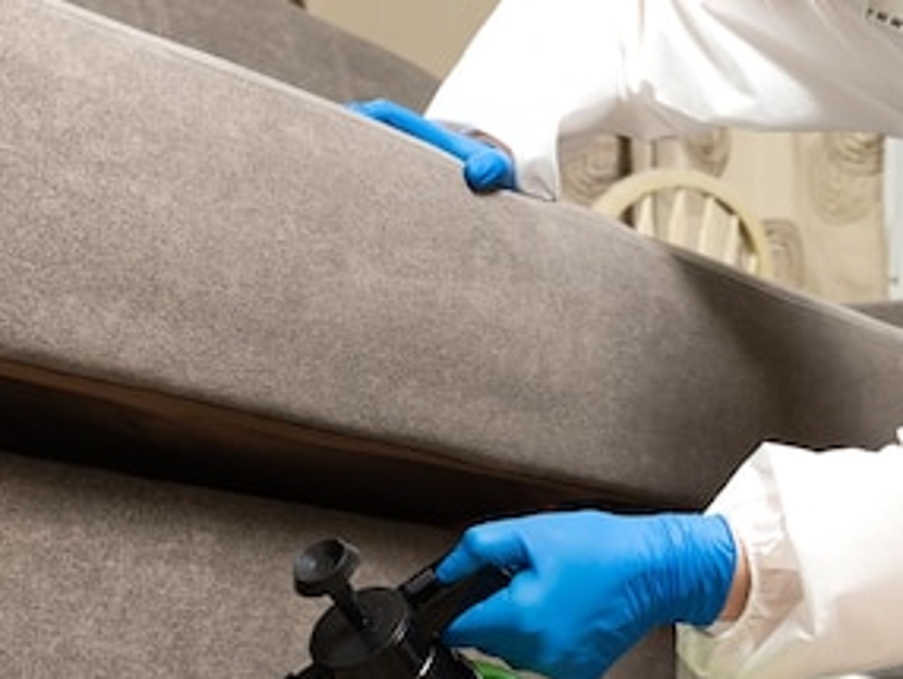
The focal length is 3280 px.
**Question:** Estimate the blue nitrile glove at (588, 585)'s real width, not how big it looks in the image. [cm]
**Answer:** 9 centimetres

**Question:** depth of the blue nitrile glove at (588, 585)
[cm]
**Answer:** 177 centimetres

